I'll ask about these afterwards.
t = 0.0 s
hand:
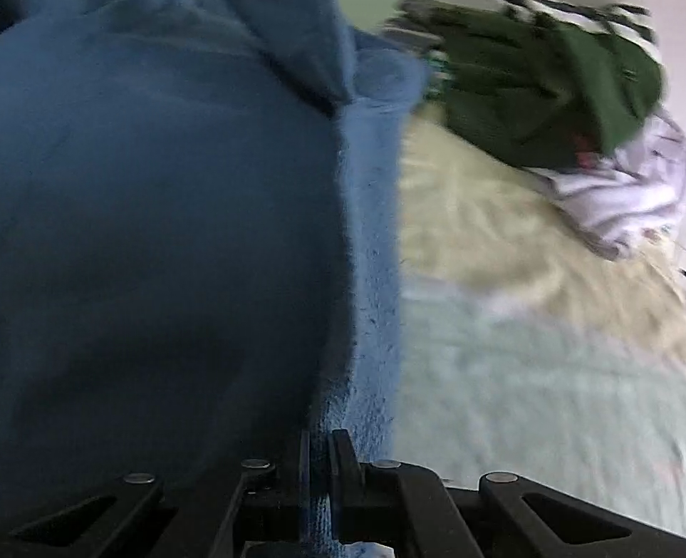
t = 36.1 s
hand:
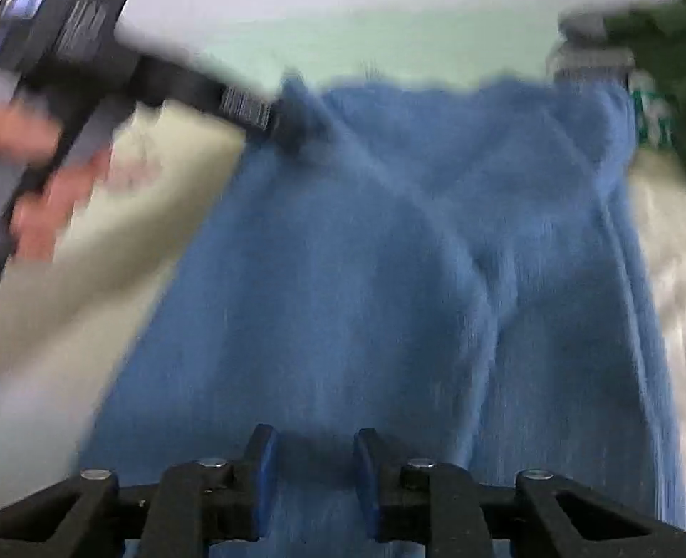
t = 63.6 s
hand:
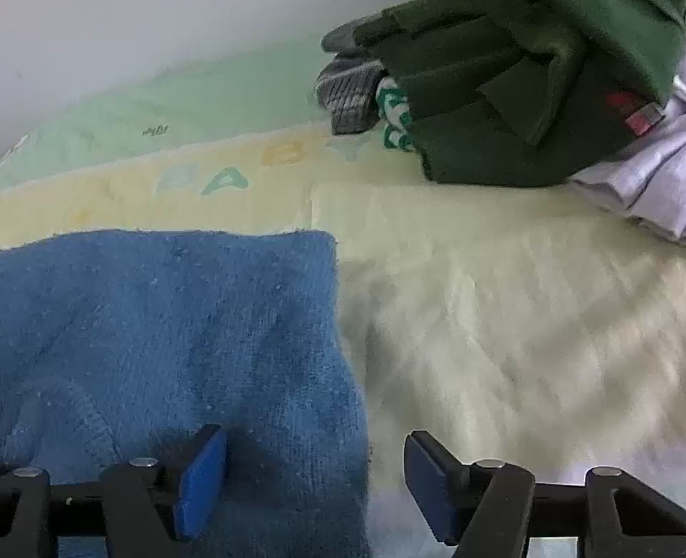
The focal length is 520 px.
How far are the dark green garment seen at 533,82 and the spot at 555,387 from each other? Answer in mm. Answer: 192 millimeters
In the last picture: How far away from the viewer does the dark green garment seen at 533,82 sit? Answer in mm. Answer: 290 millimeters
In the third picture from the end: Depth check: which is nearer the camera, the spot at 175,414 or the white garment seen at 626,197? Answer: The spot at 175,414
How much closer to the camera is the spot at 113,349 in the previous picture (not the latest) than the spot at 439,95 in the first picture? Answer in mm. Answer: 239 millimeters
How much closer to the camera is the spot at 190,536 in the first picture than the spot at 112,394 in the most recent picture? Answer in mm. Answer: 83 millimeters
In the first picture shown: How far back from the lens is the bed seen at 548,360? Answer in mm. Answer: 293 millimeters
